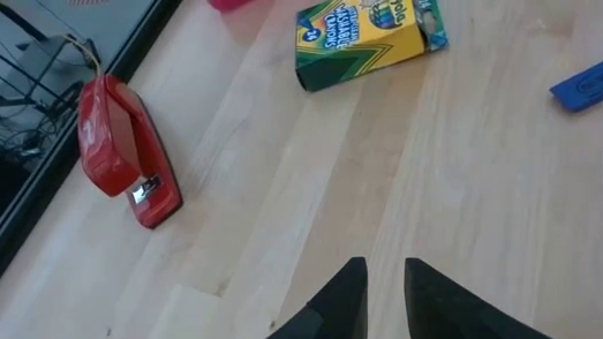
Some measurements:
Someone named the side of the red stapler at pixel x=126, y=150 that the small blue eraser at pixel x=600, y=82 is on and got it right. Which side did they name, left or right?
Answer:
right
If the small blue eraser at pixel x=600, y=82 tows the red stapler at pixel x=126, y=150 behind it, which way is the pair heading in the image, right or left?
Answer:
right
